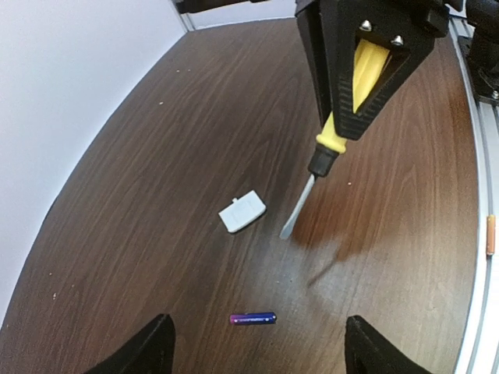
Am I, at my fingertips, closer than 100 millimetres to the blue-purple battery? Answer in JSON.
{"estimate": false}

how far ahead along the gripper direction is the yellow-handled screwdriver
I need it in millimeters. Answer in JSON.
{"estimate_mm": 81}

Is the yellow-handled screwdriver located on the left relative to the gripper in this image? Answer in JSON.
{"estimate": false}

